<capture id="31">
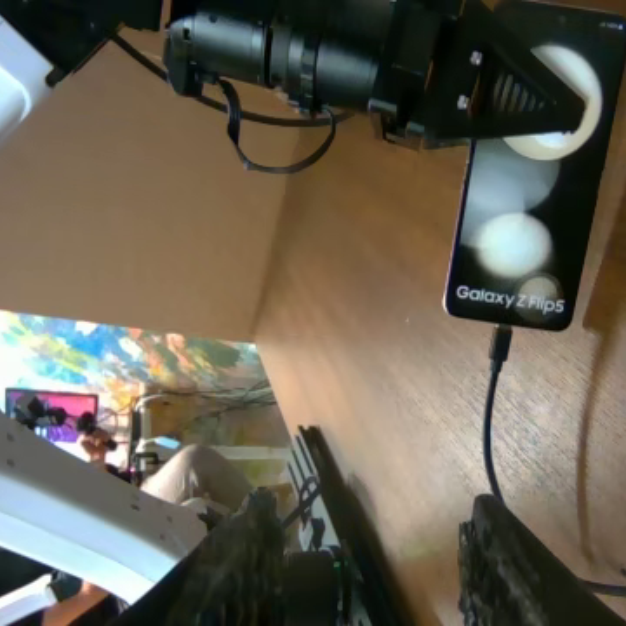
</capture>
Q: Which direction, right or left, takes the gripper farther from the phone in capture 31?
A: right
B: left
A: B: left
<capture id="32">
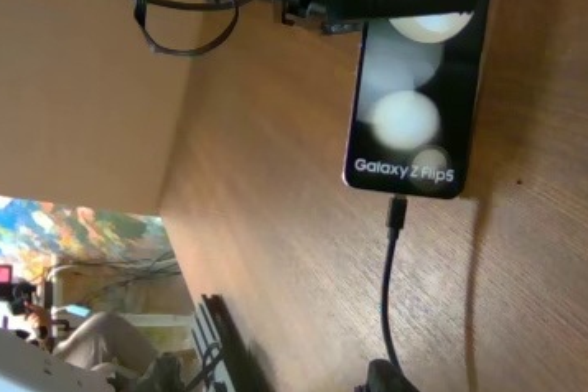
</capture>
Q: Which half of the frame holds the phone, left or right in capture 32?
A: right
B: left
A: A: right
